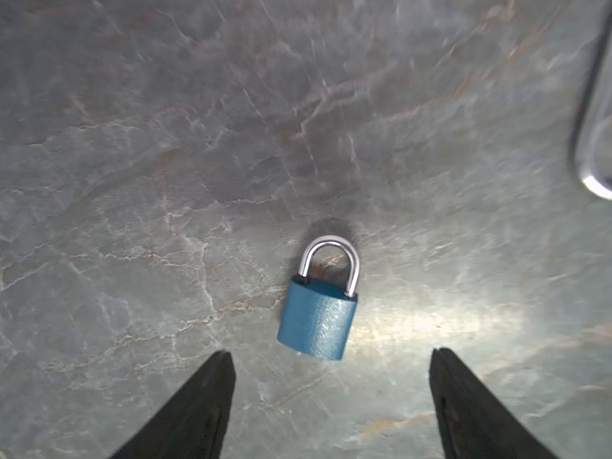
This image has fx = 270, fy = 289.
**Question:** In the camera's frame, what displacement brings the shiny silver shackle at pixel <323, 241> to where the blue padlock at pixel <320, 306> is? Give left/right, up/down and forward/back.
**Answer:** 0.1 centimeters left / 3.1 centimeters down / 0.7 centimeters back

**Question:** Does the blue padlock measure wider than 2.2 centimeters?
**Answer:** Yep

